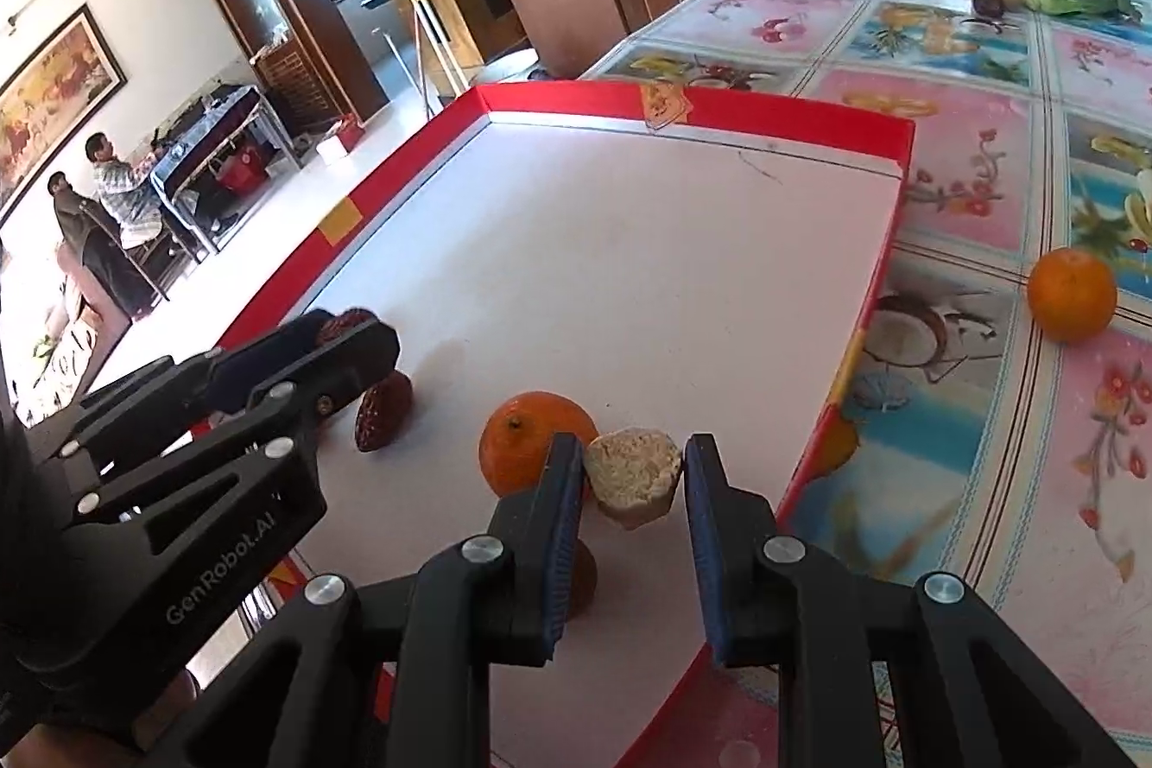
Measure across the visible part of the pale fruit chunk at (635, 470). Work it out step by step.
True span ≈ 2.2 cm
Edges: (624, 429), (650, 522)
Apparent span = √((650 − 624)² + (522 − 429)²) = 97 px
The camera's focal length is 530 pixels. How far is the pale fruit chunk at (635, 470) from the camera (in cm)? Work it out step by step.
Distance = focal length × true span / apparent span = 530 × 2.2 / 97 = 12.0 cm
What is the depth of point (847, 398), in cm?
14.4
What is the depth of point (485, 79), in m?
1.70
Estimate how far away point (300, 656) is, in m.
0.05
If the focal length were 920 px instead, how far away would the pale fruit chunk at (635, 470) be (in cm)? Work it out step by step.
Distance = focal length × true span / apparent span = 920 × 2.2 / 97 = 20.9 cm
